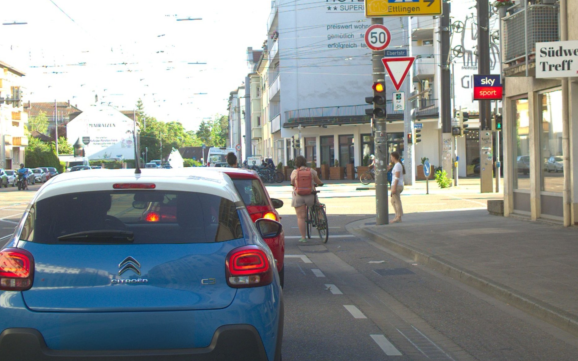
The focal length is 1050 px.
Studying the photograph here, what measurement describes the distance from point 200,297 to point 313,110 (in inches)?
2697

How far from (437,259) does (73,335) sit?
10.0 metres

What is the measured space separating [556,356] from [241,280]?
138 inches

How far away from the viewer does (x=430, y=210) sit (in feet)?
97.1

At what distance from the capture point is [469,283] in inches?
510

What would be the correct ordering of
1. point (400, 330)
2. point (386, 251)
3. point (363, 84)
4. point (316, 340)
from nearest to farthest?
1. point (316, 340)
2. point (400, 330)
3. point (386, 251)
4. point (363, 84)

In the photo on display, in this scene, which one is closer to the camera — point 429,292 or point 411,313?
point 411,313

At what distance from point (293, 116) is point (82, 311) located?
225ft

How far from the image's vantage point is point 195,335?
5.54 meters

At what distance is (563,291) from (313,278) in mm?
4034

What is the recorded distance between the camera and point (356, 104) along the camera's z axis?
74.1 meters

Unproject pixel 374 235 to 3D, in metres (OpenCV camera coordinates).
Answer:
(1.73, 1.11, 21.42)

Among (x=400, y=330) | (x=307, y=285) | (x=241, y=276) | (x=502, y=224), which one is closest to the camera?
(x=241, y=276)

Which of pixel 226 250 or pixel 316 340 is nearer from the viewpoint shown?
pixel 226 250

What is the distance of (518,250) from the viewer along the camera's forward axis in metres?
15.6

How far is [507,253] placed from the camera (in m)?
15.3

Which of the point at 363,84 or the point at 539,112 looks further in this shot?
the point at 363,84

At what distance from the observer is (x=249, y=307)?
566 centimetres

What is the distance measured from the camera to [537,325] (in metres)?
9.77

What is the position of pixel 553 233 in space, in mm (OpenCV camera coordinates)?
(4529, 905, 18107)

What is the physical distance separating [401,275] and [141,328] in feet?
30.0

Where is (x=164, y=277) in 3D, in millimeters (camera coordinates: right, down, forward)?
(-661, 514, 5600)

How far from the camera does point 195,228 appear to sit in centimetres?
581
